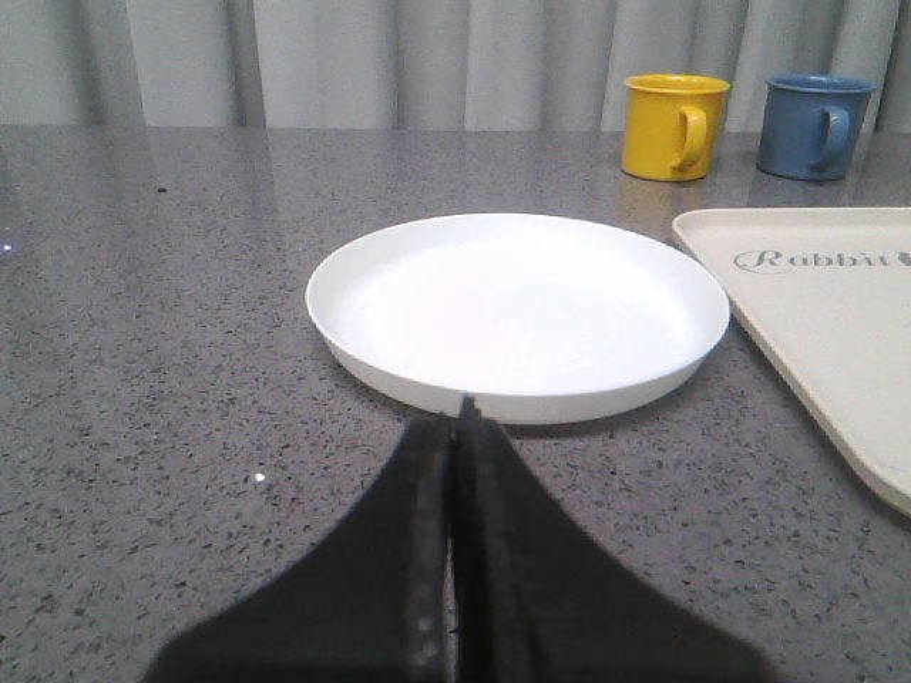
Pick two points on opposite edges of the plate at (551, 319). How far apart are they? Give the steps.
Physical size ~ 17.0 cm
Opposite edges: (312, 318), (728, 318)
Size in the image = 728 - 312 = 416 px
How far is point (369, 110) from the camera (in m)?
0.691
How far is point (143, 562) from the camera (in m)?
0.193
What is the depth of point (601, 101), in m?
0.704
